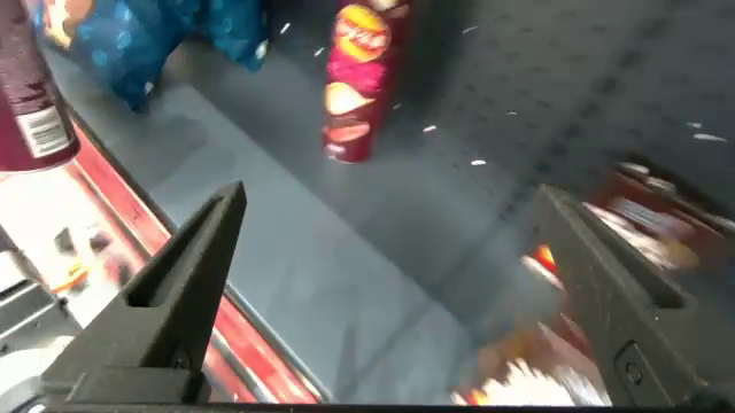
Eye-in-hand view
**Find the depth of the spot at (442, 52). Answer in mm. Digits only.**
385

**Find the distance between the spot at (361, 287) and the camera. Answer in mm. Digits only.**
337

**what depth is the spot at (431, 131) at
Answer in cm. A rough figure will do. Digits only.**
45

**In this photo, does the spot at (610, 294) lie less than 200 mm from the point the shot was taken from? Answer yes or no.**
Yes

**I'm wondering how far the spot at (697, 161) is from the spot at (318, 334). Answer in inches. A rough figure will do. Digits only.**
13

